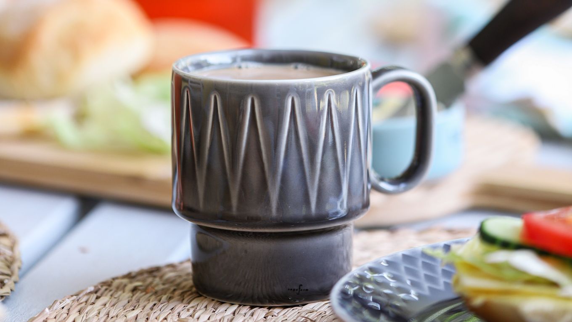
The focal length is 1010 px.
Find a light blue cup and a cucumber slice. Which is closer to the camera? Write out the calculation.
Light blue cup: at (403, 140), depth ~ 60.0 cm
Cucumber slice: at (502, 232), depth ~ 38.4 cm
Comparison: 38.4 < 60.0
Closer to the camera: cucumber slice
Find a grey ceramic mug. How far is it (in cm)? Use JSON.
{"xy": [279, 171], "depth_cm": 41.7}
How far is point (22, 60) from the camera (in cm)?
77.8
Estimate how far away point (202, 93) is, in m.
0.421
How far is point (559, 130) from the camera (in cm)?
85.9
